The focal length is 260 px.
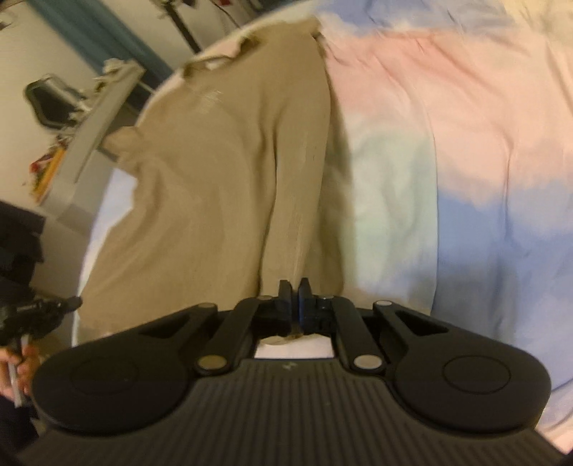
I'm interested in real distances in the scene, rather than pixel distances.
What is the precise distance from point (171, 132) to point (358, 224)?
45.8 centimetres

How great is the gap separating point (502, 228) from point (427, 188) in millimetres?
83

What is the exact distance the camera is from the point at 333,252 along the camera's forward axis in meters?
0.24

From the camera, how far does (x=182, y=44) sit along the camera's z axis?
4.905ft

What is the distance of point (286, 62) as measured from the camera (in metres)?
0.40

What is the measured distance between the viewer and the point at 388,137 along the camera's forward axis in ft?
0.89

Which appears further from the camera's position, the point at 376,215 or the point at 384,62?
the point at 384,62

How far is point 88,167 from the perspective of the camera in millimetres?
1087

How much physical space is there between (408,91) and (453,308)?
256 millimetres

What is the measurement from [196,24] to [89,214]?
138.8 centimetres

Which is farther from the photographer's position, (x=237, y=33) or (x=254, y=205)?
(x=237, y=33)

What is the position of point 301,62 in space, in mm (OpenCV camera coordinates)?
(18, -260, 383)

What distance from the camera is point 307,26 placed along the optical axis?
418mm

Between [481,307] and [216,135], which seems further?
[216,135]

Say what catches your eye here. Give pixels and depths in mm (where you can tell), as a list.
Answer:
- pastel sheet (466, 143): 220 mm
- grey desk (90, 136): 1117 mm
- black chair (50, 100)

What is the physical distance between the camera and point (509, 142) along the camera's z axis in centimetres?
19.4

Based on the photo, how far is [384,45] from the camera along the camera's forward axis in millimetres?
338

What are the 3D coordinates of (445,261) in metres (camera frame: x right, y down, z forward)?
(0.128, 0.034, 0.192)
